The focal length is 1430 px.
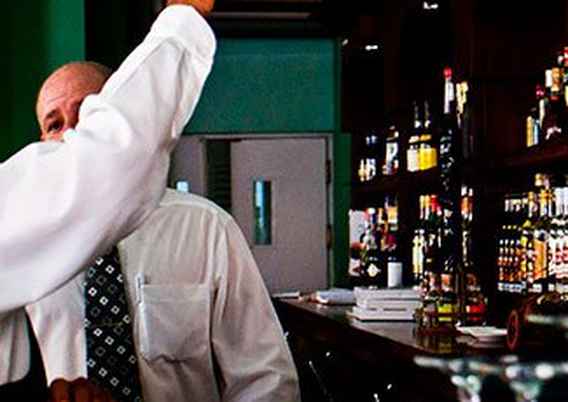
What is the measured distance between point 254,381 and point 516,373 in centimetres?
189

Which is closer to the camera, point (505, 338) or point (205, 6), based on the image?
point (205, 6)

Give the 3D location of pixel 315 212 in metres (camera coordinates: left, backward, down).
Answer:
(-0.21, -9.76, 0.08)

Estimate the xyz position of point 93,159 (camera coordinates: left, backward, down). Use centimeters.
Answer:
(24, -180, -5)

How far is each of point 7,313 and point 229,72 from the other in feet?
25.6

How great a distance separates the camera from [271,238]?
968 cm

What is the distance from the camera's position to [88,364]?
2764 mm

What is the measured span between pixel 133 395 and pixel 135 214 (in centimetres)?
91

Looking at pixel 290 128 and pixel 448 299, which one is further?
pixel 290 128

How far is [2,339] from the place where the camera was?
212cm

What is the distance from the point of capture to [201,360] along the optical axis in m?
2.94

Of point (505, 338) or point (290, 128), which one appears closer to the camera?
point (505, 338)

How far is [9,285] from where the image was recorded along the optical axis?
1935mm

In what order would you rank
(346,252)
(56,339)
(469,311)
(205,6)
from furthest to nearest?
(346,252) > (469,311) > (56,339) > (205,6)

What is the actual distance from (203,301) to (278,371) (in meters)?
0.21

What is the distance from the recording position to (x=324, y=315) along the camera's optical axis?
17.3ft

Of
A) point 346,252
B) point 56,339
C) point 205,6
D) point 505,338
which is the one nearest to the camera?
point 205,6

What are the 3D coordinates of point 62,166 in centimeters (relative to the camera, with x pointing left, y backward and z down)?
(28, -182, -4)

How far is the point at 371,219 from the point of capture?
287 inches

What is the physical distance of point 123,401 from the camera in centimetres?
274

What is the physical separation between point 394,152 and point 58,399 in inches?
190

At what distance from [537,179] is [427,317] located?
25.3 inches

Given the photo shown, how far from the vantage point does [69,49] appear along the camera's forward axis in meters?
8.90
